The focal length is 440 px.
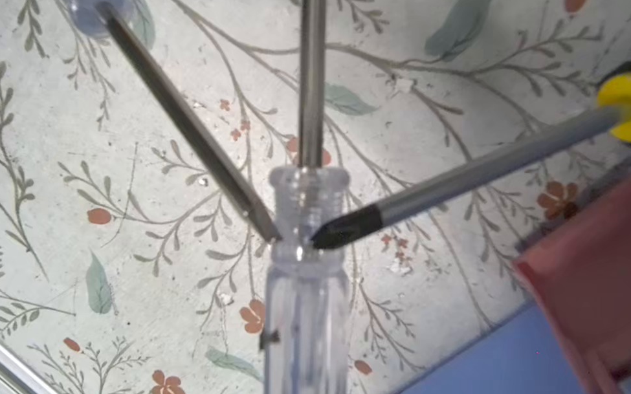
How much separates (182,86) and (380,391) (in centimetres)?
14.6

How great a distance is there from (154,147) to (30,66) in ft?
0.172

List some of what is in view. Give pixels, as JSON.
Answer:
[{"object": "clear screwdriver", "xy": [305, 337]}]

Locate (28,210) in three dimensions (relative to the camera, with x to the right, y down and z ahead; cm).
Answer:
(-12.1, 0.5, 18.1)

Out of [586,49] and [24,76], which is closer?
[586,49]

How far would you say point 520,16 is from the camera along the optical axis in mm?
132

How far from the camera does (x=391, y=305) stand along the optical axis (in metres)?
0.177

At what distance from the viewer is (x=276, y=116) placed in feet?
0.503

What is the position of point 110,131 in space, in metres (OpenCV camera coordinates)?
(-0.078, -0.024, 0.163)

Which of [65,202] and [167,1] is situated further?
[65,202]

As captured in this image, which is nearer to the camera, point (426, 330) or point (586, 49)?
point (586, 49)

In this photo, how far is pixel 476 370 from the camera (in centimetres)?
16.4

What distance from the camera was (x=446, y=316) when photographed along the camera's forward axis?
17.6cm

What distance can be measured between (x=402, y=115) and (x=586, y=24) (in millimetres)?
59

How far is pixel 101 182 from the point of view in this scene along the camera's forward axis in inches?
6.77

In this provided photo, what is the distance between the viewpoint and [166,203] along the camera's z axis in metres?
0.172

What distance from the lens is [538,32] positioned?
0.437 feet

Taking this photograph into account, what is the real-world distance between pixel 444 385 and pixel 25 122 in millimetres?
189
